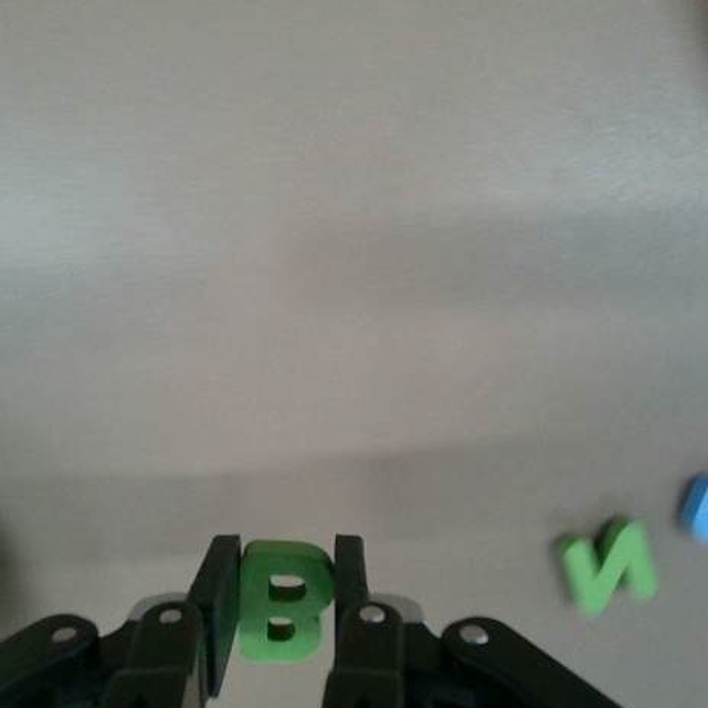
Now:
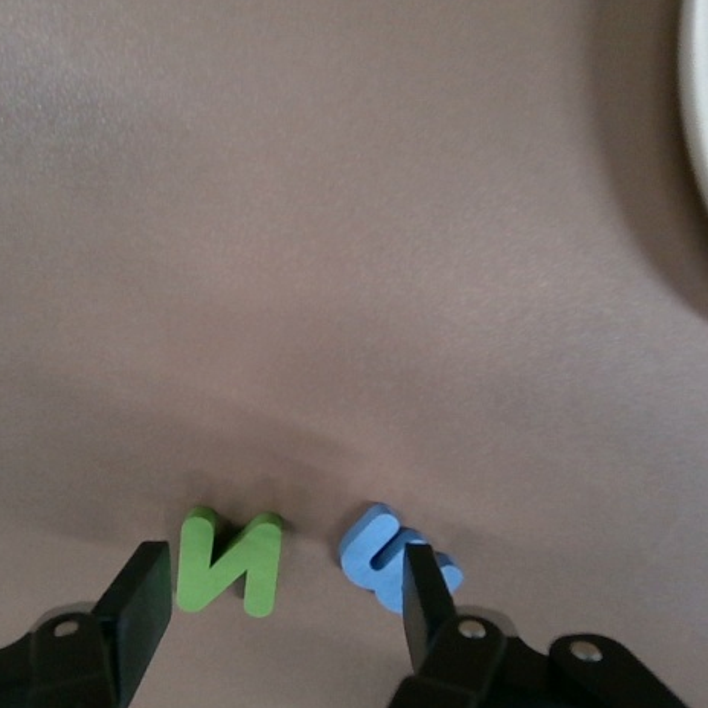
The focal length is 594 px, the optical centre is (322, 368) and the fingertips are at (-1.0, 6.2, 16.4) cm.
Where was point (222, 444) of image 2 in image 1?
[563, 483]
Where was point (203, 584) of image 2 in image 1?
[600, 590]
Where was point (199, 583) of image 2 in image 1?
[596, 591]
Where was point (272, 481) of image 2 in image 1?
[611, 492]
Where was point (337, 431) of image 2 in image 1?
[643, 432]
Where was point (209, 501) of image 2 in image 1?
[572, 527]
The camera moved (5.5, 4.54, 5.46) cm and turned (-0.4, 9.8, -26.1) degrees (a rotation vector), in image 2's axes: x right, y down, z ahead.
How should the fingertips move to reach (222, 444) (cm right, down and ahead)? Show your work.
In image 1: (563, 483)
Lens distortion: small
Without the rotation = (563, 483) rotated by (0.4, -9.8, 26.1) degrees = (385, 542)
Disparity in x = 385 − 222 = 163 px
Pixels from centre = 385 − 322 = 63 px
Depth = (focal length × move right − pixels from centre × move ahead) ÷ disparity = (594 × 5.5 − 63 × 5.46) ÷ 163 = (3267 − 343.98) ÷ 163 = 2923.02 ÷ 163 = 17.9 cm
Right of the camera = (x − centre x) × depth ÷ focal length = (222 − 322) × 17.9 ÷ 594 = -3.0 cm
Down from the camera = (y − centre y) × depth ÷ focal length = (444 − 368) × 17.9 ÷ 594 = 2.3 cm
Offset = (right, down, depth) − fingertips = (-3.0, 2.3, 17.9) − (-1.0, 6.2, 16.4) = (-2.0, -3.9, 1.5) cm
Would the fingertips close on that exact spot? no
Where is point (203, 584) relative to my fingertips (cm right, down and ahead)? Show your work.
In image 1: (600, 590)
Lens distortion: small
Without the rotation = (600, 590) rotated by (0.4, -9.8, 26.1) degrees = (371, 648)
Disparity in x = 371 − 203 = 168 px
Pixels from centre = 371 − 322 = 49 px
Depth = (focal length × move right − pixels from centre × move ahead) ÷ disparity = (594 × 5.5 − 49 × 5.46) ÷ 168 = (3267 − 267.54) ÷ 168 = 2999.46 ÷ 168 = 17.9 cm
Right of the camera = (x − centre x) × depth ÷ focal length = (203 − 322) × 17.9 ÷ 594 = -3.6 cm
Down from the camera = (y − centre y) × depth ÷ focal length = (584 − 368) × 17.9 ÷ 594 = 6.5 cm
Offset = (right, down, depth) − fingertips = (-3.6, 6.5, 17.9) − (-1.0, 6.2, 16.4) = (-2.6, 0.3, 1.5) cm
Would the fingertips close on that exact spot? maybe
